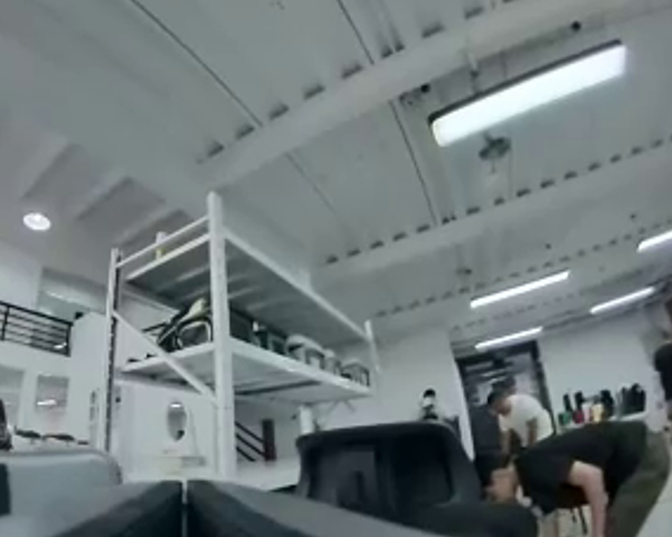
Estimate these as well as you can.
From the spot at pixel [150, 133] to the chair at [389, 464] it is 211cm.
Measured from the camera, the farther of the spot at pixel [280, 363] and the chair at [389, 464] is the spot at pixel [280, 363].
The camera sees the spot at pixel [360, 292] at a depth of 476cm.
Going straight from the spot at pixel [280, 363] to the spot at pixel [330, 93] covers 154cm.
